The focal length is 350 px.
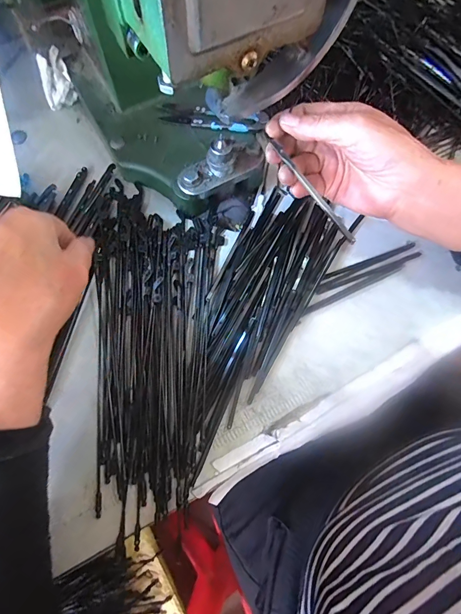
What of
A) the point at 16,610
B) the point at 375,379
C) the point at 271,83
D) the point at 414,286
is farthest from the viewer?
the point at 414,286

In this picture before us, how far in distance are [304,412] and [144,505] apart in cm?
13.6

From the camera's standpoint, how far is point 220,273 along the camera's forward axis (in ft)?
0.993

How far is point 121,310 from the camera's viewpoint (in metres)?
0.295

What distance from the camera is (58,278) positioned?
0.209 m

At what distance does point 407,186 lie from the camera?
0.259 meters

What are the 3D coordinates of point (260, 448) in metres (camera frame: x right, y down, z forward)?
(0.023, 0.106, 0.260)

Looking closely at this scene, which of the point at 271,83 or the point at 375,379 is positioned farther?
the point at 375,379

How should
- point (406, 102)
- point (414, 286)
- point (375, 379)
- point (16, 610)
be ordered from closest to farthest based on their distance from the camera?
point (16, 610) → point (375, 379) → point (414, 286) → point (406, 102)

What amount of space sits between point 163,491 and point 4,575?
99 mm

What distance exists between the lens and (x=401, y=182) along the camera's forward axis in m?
0.257

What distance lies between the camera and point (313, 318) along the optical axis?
29.4 cm

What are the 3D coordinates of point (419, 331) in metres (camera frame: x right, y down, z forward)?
(0.157, 0.021, 0.295)

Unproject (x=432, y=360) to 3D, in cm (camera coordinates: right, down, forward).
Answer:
(16.2, 4.3, 28.5)

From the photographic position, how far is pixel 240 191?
334 millimetres

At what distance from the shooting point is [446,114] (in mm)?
354

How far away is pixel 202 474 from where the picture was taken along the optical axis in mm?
258

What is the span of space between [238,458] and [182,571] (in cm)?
60.4

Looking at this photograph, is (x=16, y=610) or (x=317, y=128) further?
(x=317, y=128)

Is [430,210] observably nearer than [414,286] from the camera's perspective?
Yes

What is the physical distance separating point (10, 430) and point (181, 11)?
0.709 feet

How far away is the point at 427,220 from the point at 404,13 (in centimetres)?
27.7

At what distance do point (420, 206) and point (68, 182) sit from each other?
306mm
